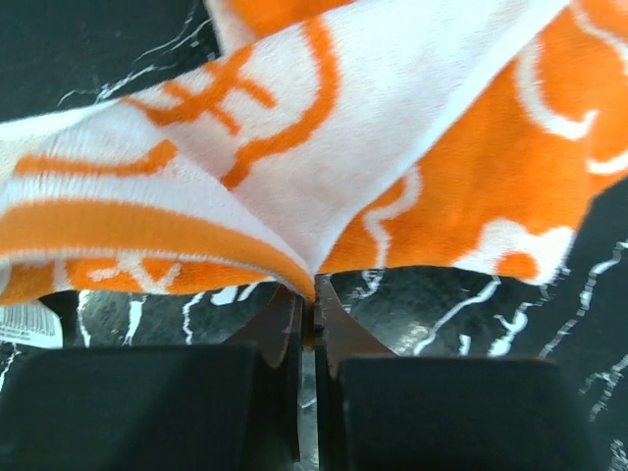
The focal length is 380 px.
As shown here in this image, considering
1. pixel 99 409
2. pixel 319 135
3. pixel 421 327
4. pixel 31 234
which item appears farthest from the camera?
pixel 421 327

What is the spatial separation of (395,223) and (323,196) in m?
0.03

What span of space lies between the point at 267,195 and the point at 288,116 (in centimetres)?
2.9

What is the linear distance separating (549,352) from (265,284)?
0.15 meters

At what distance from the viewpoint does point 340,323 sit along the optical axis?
0.322 ft

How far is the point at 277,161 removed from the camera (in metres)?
0.13

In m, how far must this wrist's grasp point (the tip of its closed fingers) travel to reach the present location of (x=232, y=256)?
0.04

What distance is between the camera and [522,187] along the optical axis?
14.1cm

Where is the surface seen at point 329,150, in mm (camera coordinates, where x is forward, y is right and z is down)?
(132, 5, -30)

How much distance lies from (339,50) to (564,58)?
7.4cm

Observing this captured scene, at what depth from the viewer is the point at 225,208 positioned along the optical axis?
0.12 meters

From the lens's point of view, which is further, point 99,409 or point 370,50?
point 370,50

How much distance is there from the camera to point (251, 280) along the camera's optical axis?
0.16 meters

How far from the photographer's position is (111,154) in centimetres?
11.7

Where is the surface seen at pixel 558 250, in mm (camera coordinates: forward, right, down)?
(148, 95, 5)

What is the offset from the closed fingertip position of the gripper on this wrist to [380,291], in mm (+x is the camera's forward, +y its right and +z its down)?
(28, 32, 5)

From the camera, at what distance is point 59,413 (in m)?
0.03

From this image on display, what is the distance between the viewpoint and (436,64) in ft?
0.39

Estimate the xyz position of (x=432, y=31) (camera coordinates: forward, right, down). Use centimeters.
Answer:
(11.5, 3.5, -6.3)

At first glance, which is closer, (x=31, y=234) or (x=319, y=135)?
(x=31, y=234)

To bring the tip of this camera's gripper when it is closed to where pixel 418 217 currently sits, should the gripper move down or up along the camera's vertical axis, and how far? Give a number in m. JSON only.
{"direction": "up", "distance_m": 0.028}

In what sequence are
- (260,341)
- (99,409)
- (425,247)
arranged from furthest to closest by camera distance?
1. (425,247)
2. (260,341)
3. (99,409)

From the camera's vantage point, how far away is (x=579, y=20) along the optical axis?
0.400 feet

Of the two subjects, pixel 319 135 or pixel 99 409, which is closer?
pixel 99 409

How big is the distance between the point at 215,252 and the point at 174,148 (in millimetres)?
37

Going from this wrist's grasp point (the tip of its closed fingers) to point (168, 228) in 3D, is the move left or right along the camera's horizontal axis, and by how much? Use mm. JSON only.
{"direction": "left", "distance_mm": 42}

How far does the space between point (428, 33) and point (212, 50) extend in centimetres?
8.3
